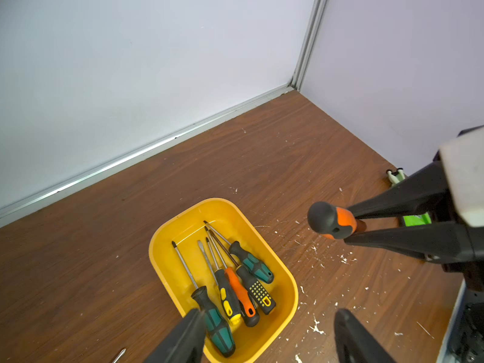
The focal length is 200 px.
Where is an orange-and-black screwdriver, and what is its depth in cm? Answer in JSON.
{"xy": [332, 221], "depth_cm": 14.3}
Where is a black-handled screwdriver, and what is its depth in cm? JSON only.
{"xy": [217, 325], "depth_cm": 31.9}
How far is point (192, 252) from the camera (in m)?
0.399
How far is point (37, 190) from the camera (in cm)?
40.2
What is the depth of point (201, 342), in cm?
8.7
